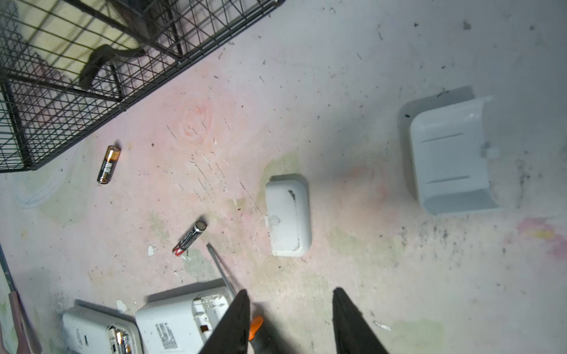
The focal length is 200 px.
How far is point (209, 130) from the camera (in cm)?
17.2
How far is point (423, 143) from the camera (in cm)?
12.0
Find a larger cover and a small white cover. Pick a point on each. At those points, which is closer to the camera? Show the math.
Larger cover: at (451, 156), depth ≈ 11.6 cm
Small white cover: at (288, 214), depth ≈ 14.7 cm
Comparison: 11.6 < 14.7
Closer: larger cover
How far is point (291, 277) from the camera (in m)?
0.16
